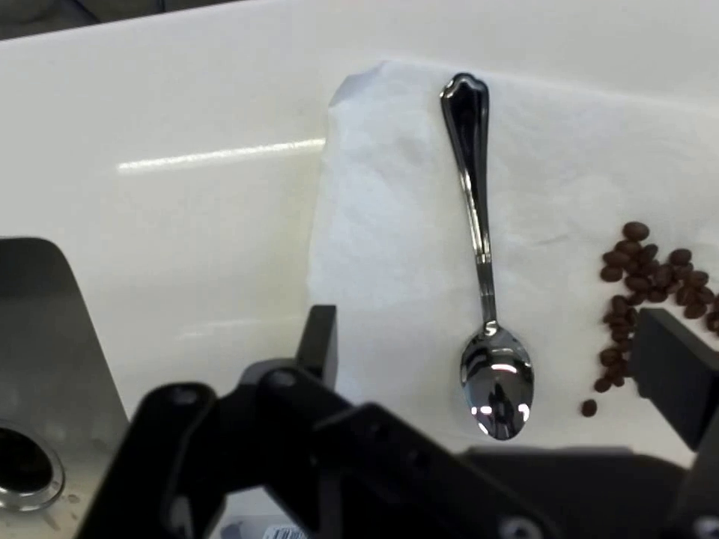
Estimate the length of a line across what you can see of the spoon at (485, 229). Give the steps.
Physical size ≈ 16.3 cm
Edges: (475, 77), (501, 440)
Apparent size = √((501 - 475)² + (440 - 77)²) = 364 px
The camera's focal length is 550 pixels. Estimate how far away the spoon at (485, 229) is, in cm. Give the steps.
Depth = focal length × physical size / apparent size = 550 × 16.3 / 364 = 24.6 cm
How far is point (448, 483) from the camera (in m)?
0.08
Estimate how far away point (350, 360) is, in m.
0.28
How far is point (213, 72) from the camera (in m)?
0.23
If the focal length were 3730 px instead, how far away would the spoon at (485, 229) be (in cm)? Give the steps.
Depth = focal length × physical size / apparent size = 3730 × 16.3 / 364 = 167.0 cm
